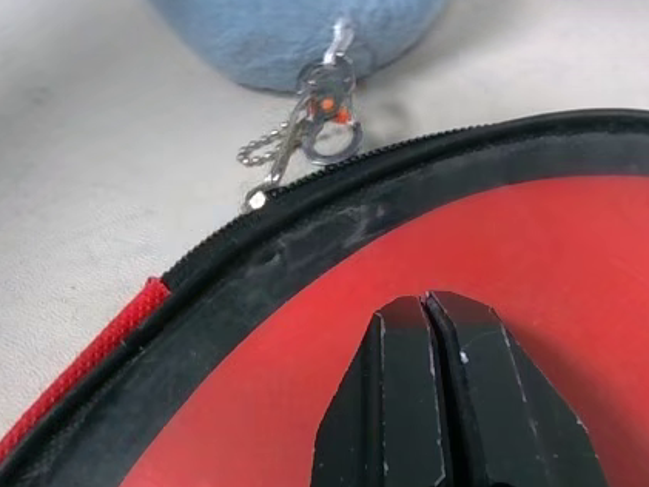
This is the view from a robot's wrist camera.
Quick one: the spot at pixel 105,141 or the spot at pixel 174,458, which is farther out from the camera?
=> Farther: the spot at pixel 105,141
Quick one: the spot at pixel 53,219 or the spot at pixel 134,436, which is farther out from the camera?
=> Farther: the spot at pixel 53,219
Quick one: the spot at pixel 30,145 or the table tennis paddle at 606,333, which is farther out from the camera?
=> Farther: the spot at pixel 30,145
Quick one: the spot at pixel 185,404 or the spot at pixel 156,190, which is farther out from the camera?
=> Farther: the spot at pixel 156,190
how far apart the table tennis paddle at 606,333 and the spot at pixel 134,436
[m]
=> That's roughly 0.081 metres.
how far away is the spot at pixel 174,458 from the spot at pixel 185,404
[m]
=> 0.009 metres
